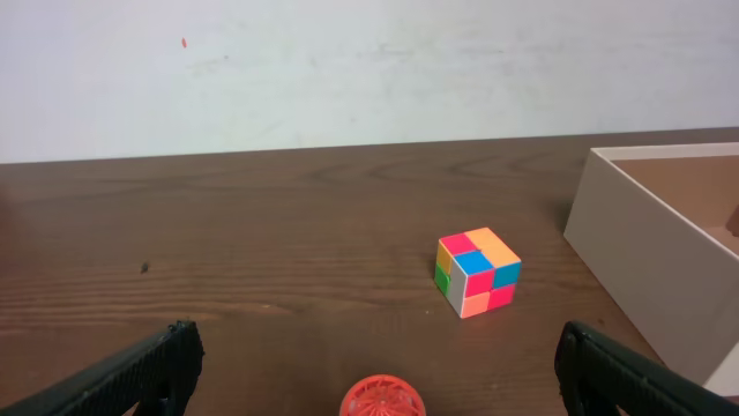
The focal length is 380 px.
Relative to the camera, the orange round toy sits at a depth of 0.229 meters.
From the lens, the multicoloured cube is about 0.292 meters away.
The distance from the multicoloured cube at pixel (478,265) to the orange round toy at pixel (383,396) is 0.121 meters.
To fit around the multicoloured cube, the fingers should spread 0.072 meters.
